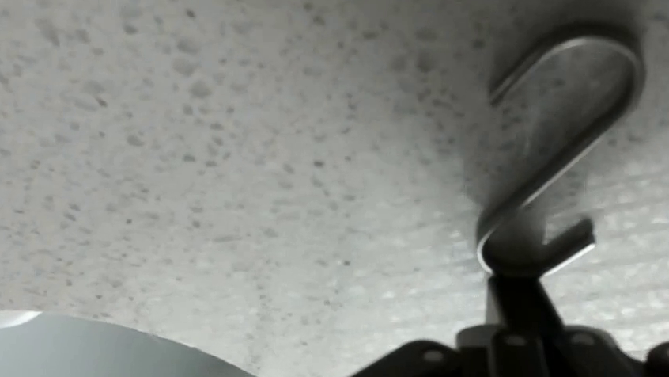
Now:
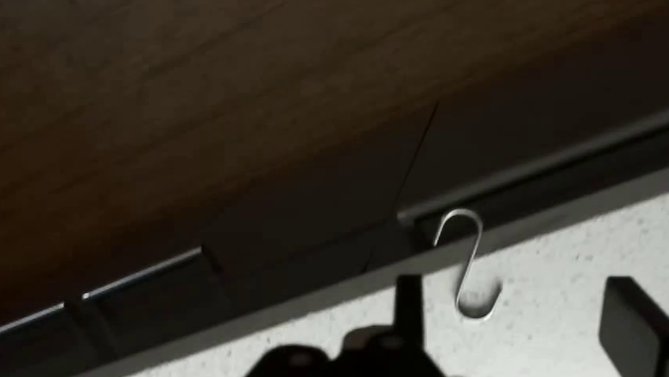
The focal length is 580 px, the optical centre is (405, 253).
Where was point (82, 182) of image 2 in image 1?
out of view
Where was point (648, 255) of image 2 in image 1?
out of view
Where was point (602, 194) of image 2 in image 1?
out of view
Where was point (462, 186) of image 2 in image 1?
out of view
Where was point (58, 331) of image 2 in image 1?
out of view
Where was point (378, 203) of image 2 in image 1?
out of view
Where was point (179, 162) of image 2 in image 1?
out of view
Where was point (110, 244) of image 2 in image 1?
out of view
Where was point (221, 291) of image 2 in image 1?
out of view
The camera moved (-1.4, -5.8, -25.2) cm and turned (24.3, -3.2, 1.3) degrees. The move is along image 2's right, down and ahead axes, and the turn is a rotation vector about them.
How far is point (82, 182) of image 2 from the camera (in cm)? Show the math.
In image 1: out of view, so can't triangulate
Depth ≈ 133.9 cm
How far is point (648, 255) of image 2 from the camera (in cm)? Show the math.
In image 1: out of view, so can't triangulate
Depth ≈ 33.2 cm
